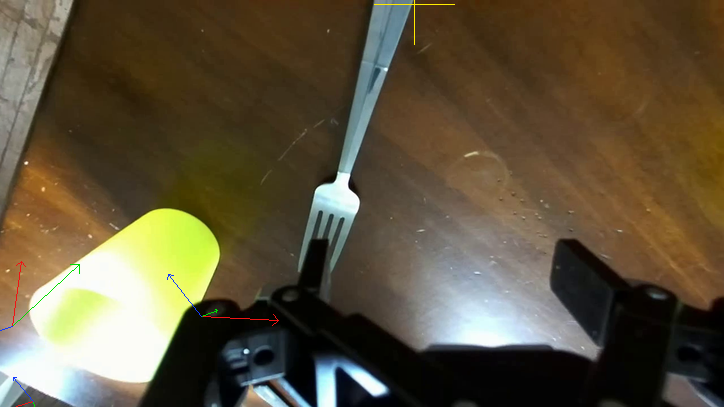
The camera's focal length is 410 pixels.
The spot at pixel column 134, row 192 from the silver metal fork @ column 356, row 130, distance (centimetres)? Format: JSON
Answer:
{"answer_cm": 15.6}
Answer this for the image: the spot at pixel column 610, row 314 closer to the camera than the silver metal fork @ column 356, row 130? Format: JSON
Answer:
{"answer": true}
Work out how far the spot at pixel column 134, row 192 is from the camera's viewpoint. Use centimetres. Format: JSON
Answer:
{"answer_cm": 27.2}
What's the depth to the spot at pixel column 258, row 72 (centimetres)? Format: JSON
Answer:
{"answer_cm": 21.6}
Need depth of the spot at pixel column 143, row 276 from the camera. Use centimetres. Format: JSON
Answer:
{"answer_cm": 22.1}
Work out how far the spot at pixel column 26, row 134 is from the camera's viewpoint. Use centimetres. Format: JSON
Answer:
{"answer_cm": 25.8}
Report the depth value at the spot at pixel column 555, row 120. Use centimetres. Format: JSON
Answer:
{"answer_cm": 20.9}
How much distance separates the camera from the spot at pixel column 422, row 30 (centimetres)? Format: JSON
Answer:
{"answer_cm": 19.5}
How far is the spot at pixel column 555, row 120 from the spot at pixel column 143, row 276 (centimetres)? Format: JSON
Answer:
{"answer_cm": 22.9}
